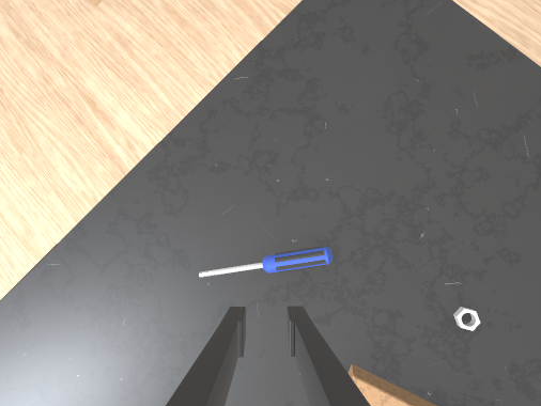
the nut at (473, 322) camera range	9.3 inches
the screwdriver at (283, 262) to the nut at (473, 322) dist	5.2 inches
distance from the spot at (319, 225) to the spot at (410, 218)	2.6 inches
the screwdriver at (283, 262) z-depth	9.9 inches
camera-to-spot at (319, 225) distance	10.3 inches
